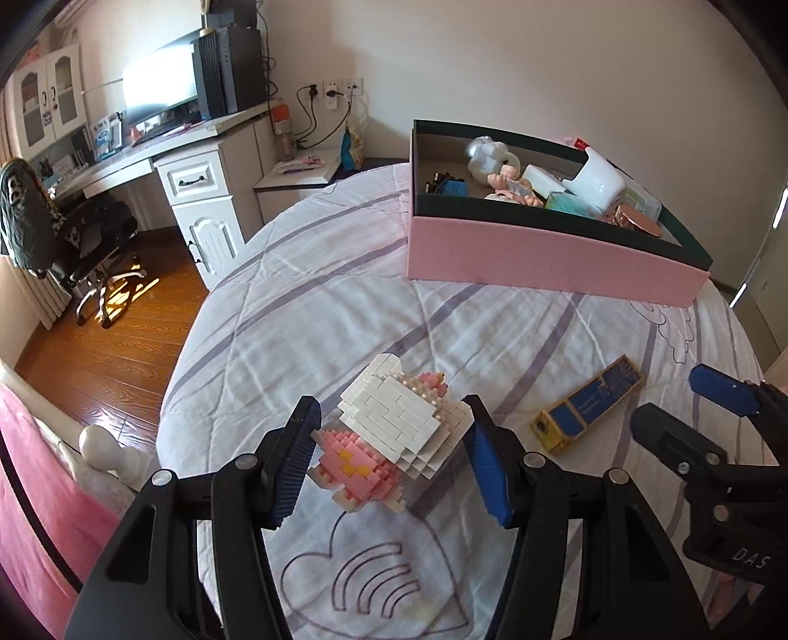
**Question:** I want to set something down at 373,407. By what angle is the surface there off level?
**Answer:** ~16 degrees

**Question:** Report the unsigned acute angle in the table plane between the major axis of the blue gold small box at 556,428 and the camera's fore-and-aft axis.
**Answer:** ~65 degrees

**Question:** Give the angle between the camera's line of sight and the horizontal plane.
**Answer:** ~48 degrees

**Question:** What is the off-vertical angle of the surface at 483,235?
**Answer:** ~2 degrees

